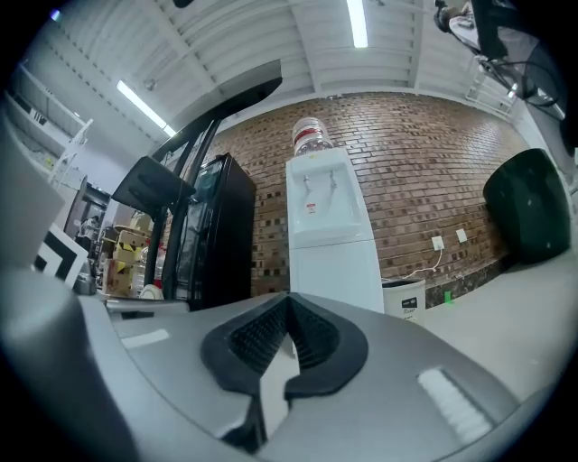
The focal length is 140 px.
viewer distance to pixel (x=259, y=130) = 145.6 cm.
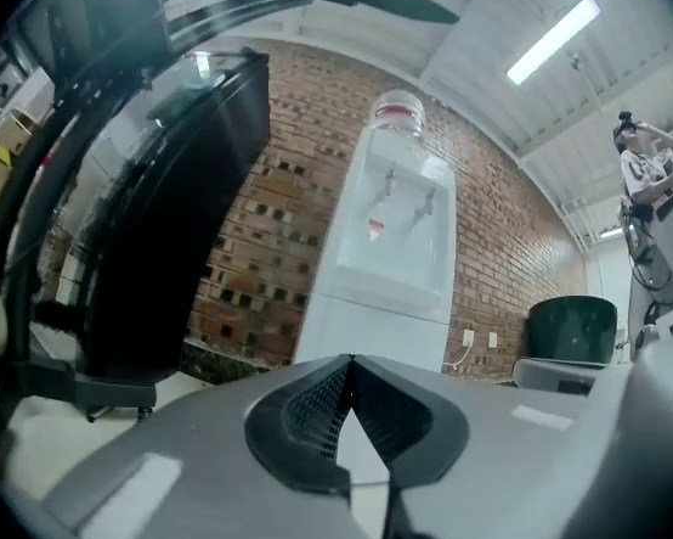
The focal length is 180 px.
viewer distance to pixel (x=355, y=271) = 30.7 cm.
